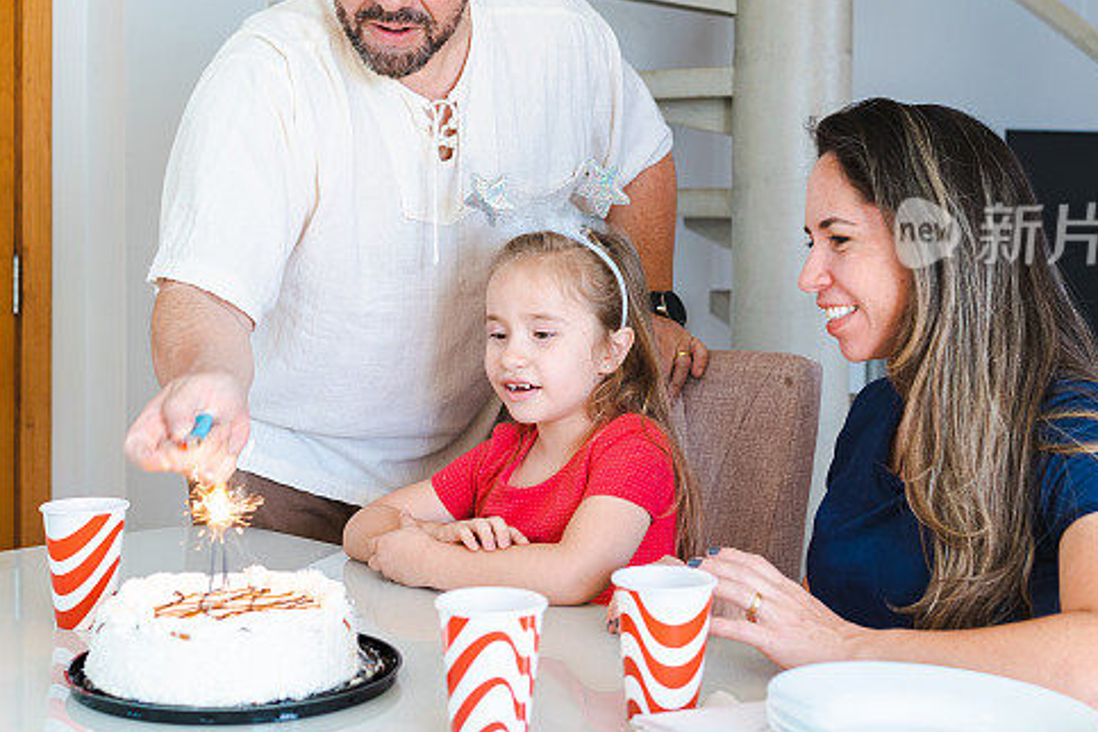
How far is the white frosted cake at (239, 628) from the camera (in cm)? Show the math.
Edge pixels: (85, 645), (358, 624)
Physical span ≈ 20.1 cm
Span in the image = √((358 − 85)² + (645 − 624)²) = 274 px
Focal length ≈ 1640 px
Depth = focal length × physical span / span in the image = 1640 × 20.1 / 274 = 120.3 cm
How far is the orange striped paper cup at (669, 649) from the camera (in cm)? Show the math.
Edge pixels: (660, 562), (660, 714)
Physical span ≈ 10.6 cm
Span in the image = 714 − 562 = 152 px
Depth = focal length × physical span / span in the image = 1640 × 10.6 / 152 = 114.4 cm
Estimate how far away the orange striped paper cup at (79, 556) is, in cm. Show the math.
Edge pixels: (77, 498), (77, 630)
Physical span ≈ 11.7 cm
Span in the image = 630 − 498 = 132 px
Depth = focal length × physical span / span in the image = 1640 × 11.7 / 132 = 145.4 cm
